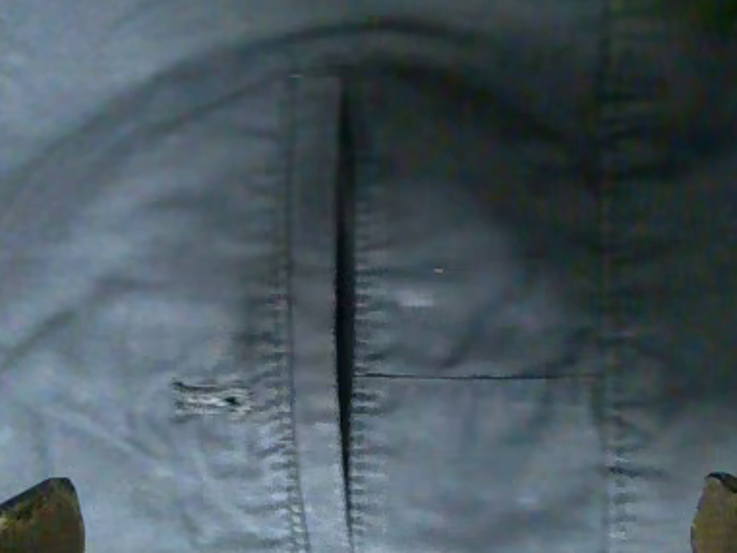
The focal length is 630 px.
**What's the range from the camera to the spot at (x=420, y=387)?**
Its depth is about 18.2 centimeters.

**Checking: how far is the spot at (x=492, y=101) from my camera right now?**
Somewhere near 17.9 centimeters.

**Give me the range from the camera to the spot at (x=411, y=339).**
18.3 centimeters or so.

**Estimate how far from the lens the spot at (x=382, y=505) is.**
It's 18.4 centimeters away.

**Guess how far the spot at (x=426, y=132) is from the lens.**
It's about 18.1 centimeters away.

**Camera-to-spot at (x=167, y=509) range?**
Estimated at 19.6 centimeters.

